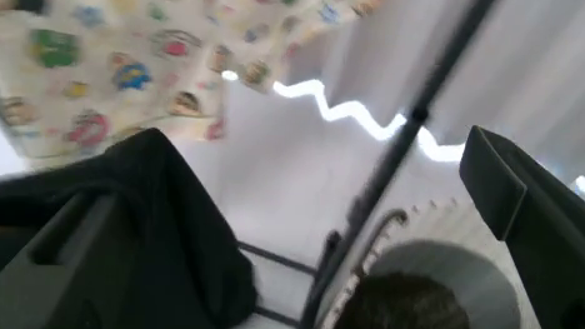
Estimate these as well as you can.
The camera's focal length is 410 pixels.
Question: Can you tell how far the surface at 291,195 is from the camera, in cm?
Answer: 115.7 centimetres from the camera.

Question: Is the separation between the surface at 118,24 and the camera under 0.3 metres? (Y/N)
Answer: N

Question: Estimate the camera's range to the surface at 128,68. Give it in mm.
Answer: 453 millimetres.

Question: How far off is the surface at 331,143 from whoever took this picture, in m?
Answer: Estimated at 1.247 metres.

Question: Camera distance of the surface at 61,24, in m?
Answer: It's about 0.374 metres away.

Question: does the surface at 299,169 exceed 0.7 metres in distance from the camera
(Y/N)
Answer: Y

